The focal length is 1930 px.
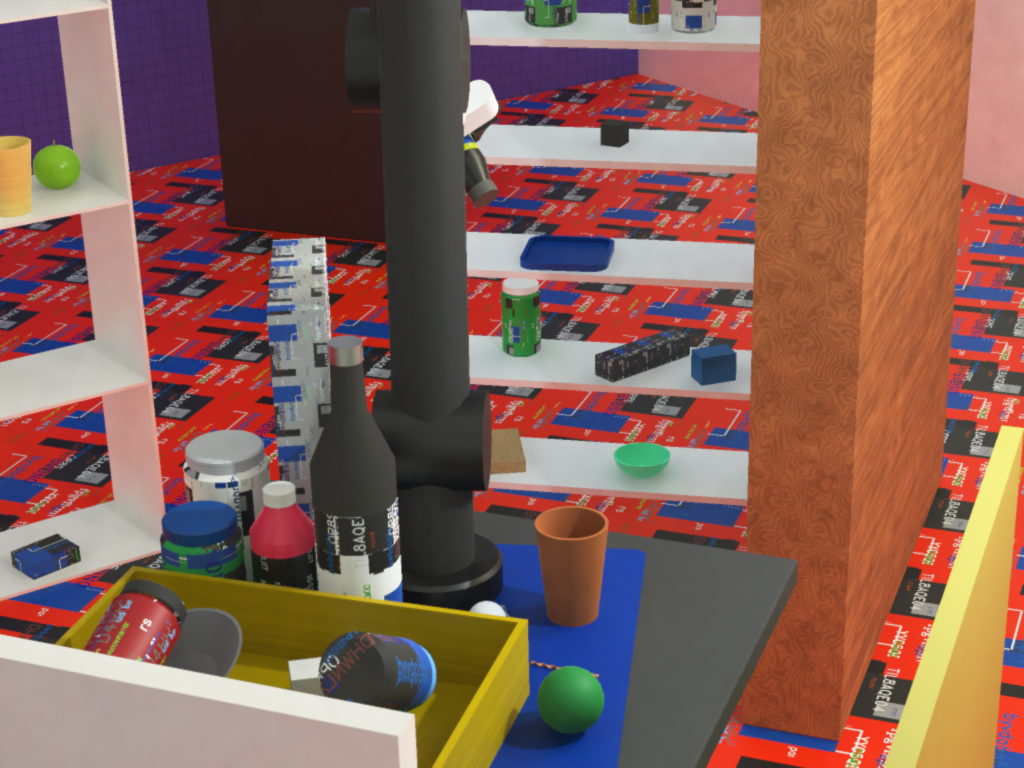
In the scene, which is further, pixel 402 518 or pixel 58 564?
pixel 58 564

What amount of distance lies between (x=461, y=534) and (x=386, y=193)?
334 millimetres

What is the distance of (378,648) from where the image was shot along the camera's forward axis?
5.061 ft

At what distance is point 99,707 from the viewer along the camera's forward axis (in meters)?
1.002

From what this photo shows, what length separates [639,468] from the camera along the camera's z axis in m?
3.420

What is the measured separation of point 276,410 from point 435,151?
294mm

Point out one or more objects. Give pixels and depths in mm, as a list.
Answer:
- jar (377, 671): 1538 mm
- ball (570, 699): 1611 mm

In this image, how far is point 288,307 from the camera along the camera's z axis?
69.59 inches

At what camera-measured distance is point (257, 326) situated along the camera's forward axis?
422.4 centimetres

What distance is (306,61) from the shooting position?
4.601 m

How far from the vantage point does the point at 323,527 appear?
170.9cm

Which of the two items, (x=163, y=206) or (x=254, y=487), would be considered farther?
(x=163, y=206)

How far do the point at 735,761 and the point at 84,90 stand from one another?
1459 millimetres

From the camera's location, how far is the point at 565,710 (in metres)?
1.612

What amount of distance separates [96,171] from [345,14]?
1.517 meters

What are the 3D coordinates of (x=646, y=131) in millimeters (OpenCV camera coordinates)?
(233, -437, 3339)

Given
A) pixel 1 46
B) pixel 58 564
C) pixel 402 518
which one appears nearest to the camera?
pixel 402 518

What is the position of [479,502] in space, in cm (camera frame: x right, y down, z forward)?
(-5.7, 21.0, 341.6)
